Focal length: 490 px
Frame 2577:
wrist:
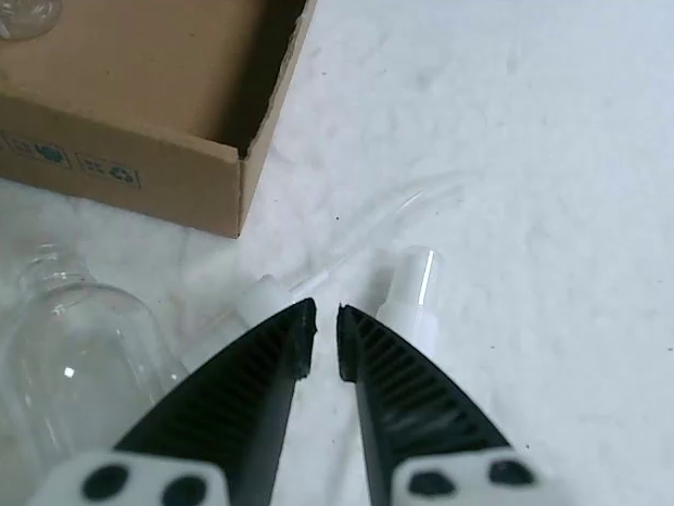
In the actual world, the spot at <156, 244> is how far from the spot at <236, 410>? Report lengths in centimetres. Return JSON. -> {"result_cm": 10.7}
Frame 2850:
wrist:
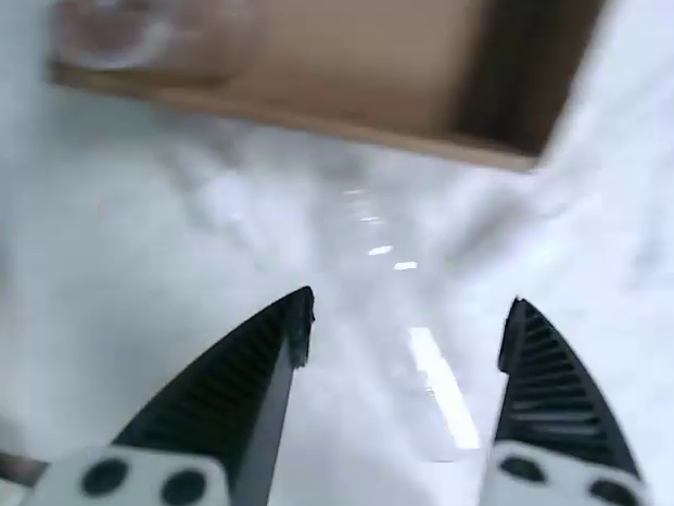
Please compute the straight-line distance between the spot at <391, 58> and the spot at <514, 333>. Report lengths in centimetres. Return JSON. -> {"result_cm": 12.3}
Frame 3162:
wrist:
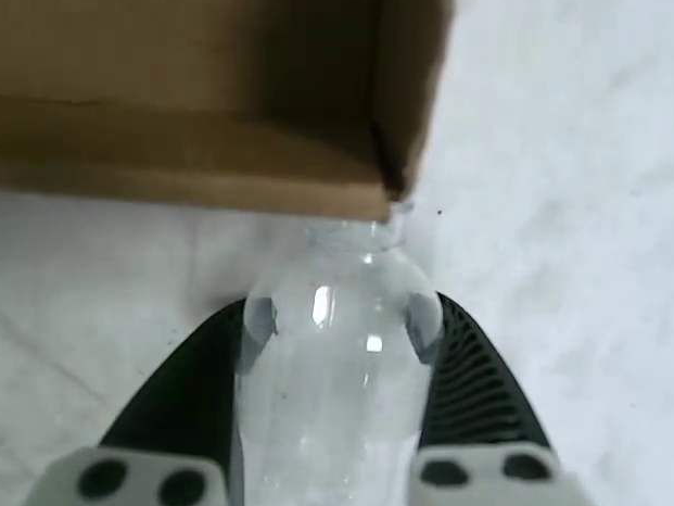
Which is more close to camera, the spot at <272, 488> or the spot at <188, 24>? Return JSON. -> {"result": "spot at <188, 24>"}
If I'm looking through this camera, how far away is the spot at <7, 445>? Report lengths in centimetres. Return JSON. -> {"result_cm": 14.5}
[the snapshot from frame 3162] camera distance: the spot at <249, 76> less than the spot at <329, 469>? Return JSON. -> {"result": true}
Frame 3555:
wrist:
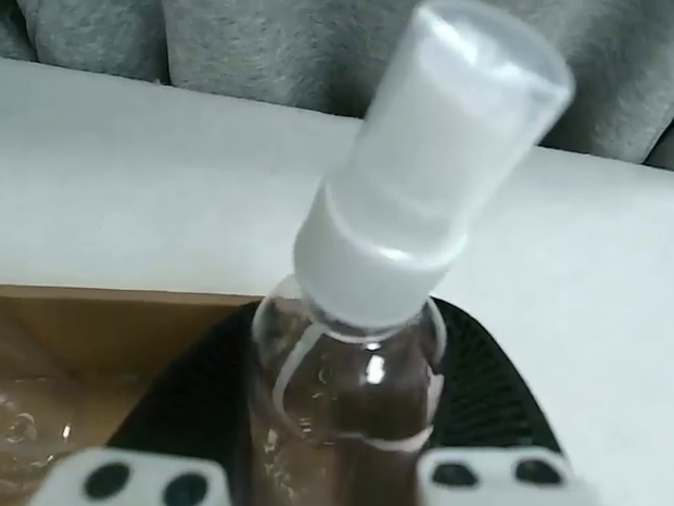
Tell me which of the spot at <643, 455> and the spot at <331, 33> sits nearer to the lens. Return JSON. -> {"result": "spot at <643, 455>"}
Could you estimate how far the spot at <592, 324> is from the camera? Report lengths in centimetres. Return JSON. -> {"result_cm": 21.7}
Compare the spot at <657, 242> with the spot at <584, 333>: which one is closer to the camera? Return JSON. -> {"result": "spot at <584, 333>"}
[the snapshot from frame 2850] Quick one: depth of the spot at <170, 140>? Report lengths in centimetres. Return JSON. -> {"result_cm": 20.9}
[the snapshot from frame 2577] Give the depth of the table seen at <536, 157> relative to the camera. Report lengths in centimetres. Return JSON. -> {"result_cm": 24.0}
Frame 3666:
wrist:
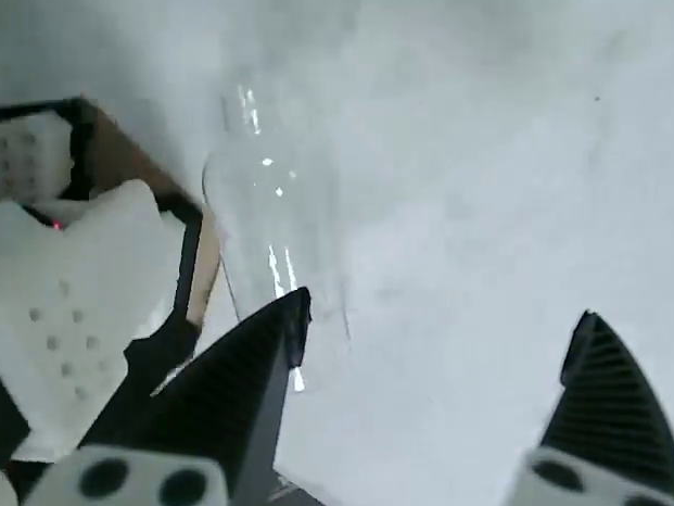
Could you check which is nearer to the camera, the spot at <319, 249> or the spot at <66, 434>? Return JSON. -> {"result": "spot at <66, 434>"}
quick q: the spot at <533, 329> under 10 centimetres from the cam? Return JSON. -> {"result": false}
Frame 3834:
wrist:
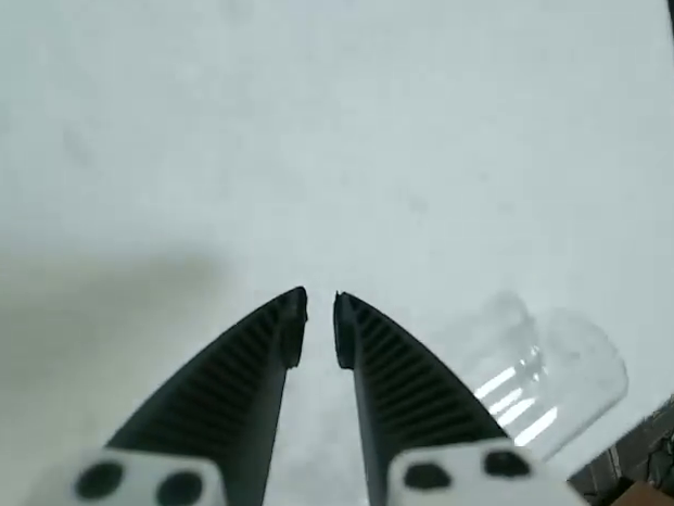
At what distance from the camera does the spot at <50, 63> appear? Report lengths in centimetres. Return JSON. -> {"result_cm": 15.6}
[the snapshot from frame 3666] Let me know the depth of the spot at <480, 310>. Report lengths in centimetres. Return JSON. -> {"result_cm": 20.5}
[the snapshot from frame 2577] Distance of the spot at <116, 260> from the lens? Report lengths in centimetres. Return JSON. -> {"result_cm": 17.8}
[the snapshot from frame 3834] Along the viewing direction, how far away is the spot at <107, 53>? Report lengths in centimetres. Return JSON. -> {"result_cm": 16.2}
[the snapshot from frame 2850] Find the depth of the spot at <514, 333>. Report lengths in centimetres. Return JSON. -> {"result_cm": 11.3}
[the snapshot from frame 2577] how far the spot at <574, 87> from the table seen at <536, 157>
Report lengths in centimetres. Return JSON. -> {"result_cm": 6.2}
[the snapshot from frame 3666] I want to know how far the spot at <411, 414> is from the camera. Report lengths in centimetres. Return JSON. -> {"result_cm": 23.5}
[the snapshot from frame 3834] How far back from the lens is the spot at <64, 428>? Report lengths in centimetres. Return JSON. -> {"result_cm": 16.5}
